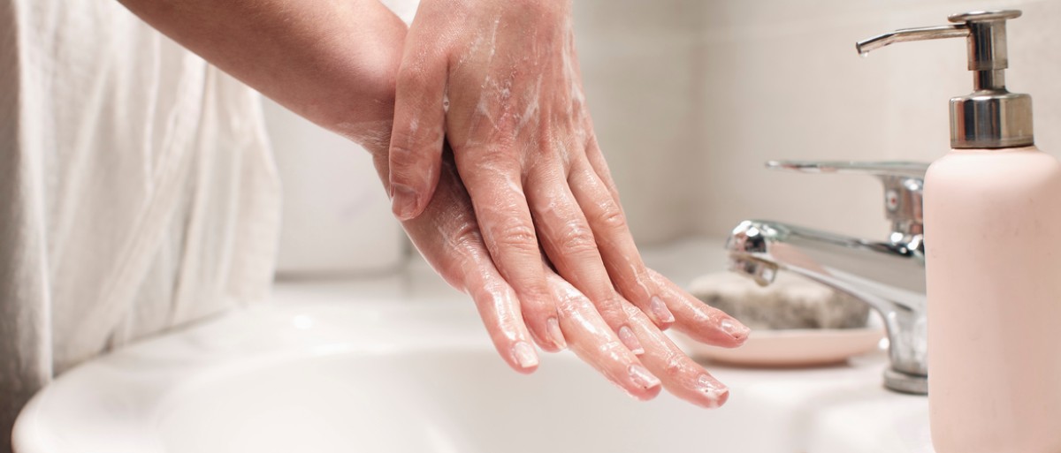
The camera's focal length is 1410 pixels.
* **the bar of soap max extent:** 0.107 metres
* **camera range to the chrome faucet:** 0.750 metres
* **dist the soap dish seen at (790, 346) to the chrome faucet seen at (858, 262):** 0.074 metres
